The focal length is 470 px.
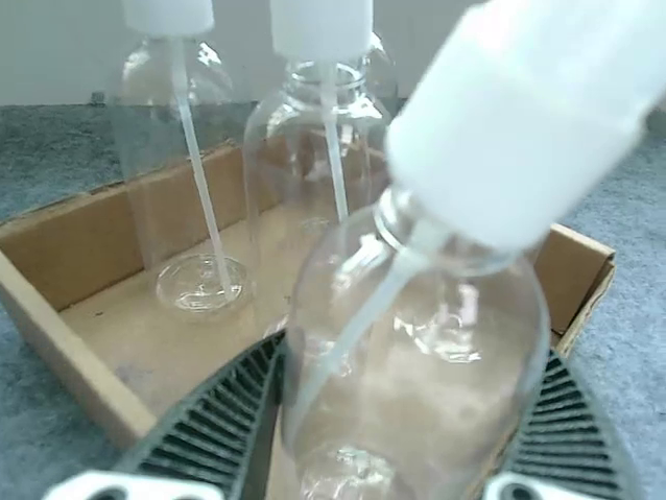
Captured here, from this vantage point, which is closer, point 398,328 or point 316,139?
point 398,328

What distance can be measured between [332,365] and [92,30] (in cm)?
31.7

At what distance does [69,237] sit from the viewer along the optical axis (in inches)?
6.69

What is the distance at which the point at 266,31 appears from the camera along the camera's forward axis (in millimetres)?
336

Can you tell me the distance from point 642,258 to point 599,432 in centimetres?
20.0

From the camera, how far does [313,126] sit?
4.43 inches

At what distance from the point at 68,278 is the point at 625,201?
29.2cm

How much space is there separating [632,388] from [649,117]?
1.031 ft

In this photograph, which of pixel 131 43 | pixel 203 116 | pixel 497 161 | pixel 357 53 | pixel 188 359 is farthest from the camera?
pixel 131 43

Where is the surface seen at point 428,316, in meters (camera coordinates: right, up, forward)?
(0.017, -0.012, 0.082)

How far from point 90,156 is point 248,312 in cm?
15.5

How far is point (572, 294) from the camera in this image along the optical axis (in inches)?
6.97

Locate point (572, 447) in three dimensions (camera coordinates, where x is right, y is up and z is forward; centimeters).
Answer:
(3.8, -3.1, 7.3)

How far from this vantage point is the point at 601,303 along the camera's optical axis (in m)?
0.207

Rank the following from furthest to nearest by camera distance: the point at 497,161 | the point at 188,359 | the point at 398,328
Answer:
the point at 188,359 → the point at 398,328 → the point at 497,161

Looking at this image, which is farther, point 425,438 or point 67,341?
point 67,341

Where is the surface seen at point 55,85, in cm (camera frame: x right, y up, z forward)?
(-18.8, 11.2, 32.5)

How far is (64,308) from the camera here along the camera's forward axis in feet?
0.586

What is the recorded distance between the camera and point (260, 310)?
176 mm

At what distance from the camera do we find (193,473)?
2.99 inches

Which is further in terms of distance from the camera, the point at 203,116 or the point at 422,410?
the point at 203,116

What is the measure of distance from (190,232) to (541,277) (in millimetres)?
134

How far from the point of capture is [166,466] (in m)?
0.076
